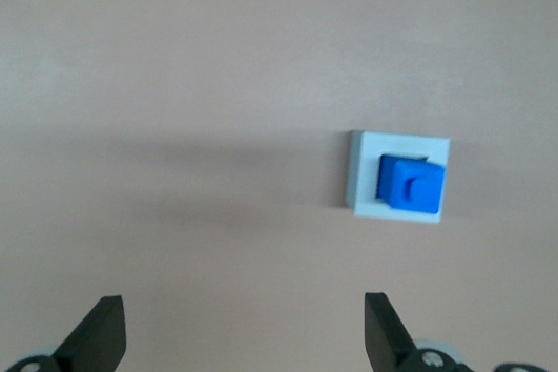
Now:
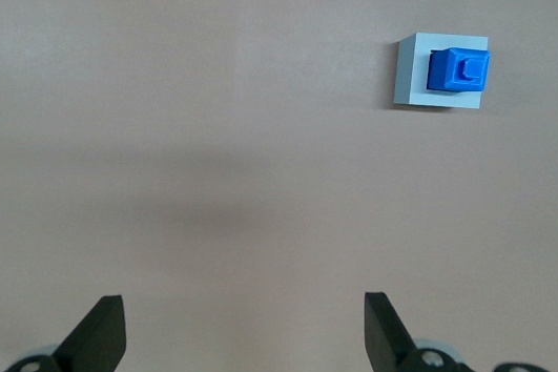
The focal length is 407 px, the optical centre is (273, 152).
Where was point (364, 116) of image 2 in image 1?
[311, 214]
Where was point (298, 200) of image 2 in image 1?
[234, 307]
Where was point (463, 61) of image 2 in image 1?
[411, 180]
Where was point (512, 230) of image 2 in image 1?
[485, 355]
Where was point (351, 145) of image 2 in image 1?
[295, 247]
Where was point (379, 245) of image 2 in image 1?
[328, 364]
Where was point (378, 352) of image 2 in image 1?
on the gripper
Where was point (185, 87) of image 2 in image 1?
[108, 174]
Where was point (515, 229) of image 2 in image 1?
[489, 354]
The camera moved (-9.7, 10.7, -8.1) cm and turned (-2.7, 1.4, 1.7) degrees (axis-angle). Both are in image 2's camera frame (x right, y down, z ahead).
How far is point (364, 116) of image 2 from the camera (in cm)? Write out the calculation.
Match in image 1: (311, 214)
Lens distortion: small
With the camera's turn undone = (311, 214) rotated by (2.7, -1.4, -1.7) degrees = (302, 193)
Shift in y = 193 - 116 = 77 px
Pixels from centre = 193 - 152 = 41 px
Depth = (focal length * move down - pixels from centre * move ahead) / shift = (407 * 10.7 - 41 * (-8.1)) / 77 = (4354.9 - (-332.1)) / 77 = 4687 / 77 = 60.9 cm
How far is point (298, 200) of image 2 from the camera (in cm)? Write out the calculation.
Match in image 1: (234, 307)
Lens distortion: small
With the camera's turn undone = (234, 307) rotated by (2.7, -1.4, -1.7) degrees = (229, 287)
Shift in y = 287 - 200 = 87 px
Pixels from centre = 287 - 152 = 135 px
Depth = (focal length * move down - pixels from centre * move ahead) / shift = (407 * 10.7 - 135 * (-8.1)) / 87 = (4354.9 - (-1093.5)) / 87 = 5448.4 / 87 = 62.6 cm
